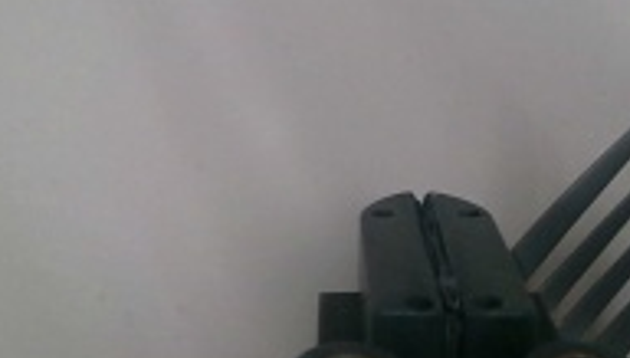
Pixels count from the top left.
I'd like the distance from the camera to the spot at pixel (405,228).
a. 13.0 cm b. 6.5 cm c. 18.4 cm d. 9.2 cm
d
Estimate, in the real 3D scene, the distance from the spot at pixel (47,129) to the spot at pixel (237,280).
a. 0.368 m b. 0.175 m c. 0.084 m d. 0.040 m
d
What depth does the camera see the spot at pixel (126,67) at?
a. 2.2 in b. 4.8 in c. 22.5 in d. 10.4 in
b
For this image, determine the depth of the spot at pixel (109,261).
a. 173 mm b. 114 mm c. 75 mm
b
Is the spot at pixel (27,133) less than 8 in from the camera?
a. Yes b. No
a
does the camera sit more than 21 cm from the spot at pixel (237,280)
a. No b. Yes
a
